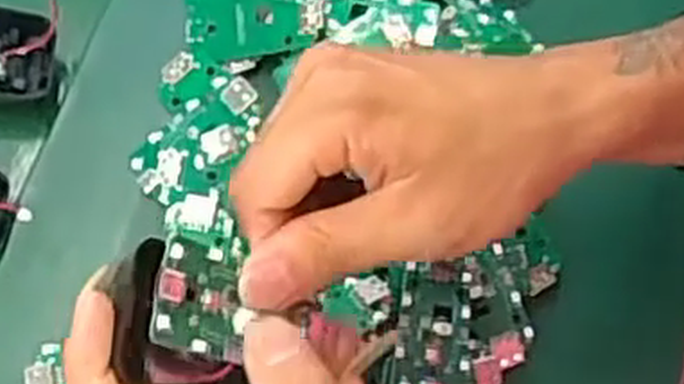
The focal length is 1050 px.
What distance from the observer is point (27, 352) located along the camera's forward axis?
17.18 inches

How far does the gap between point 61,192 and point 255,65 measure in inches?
4.07

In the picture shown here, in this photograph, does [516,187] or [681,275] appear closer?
[516,187]

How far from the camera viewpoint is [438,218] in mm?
314

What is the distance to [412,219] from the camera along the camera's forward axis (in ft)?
1.03

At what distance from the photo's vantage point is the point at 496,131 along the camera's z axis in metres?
0.32

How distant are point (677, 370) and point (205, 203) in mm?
228

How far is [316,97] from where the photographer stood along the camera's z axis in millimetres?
310

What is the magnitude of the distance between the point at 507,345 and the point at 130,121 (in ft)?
0.64

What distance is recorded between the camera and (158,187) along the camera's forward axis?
45.8 cm

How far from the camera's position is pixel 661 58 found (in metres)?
0.35

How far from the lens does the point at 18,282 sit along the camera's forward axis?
447mm

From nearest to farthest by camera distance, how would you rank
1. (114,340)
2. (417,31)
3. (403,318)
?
(114,340) → (403,318) → (417,31)

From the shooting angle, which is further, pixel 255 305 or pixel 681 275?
pixel 681 275

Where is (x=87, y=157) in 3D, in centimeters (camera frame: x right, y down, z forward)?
(-11.4, -1.6, 46.9)

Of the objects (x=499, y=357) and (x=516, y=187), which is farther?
(x=499, y=357)

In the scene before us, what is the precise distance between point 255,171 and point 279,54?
170 millimetres

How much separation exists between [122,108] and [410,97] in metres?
0.21

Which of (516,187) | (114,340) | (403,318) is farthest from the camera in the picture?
(403,318)

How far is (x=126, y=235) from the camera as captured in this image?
0.45m

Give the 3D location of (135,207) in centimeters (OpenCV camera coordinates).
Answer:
(-9.0, 0.7, 46.0)

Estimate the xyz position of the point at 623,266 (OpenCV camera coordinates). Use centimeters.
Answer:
(12.6, 3.3, 47.2)

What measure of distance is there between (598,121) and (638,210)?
15.0cm
